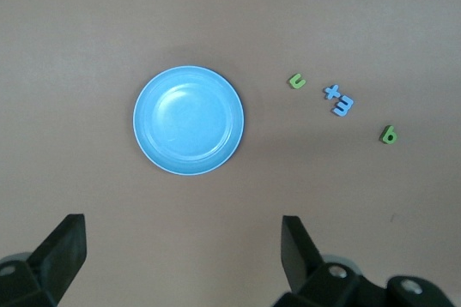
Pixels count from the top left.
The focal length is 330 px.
**Question:** I need the width of the blue plate. Round it.
**Answer:** 20cm

**Question:** How far back from the lens is the blue plate? Round it.
**Answer:** 62cm

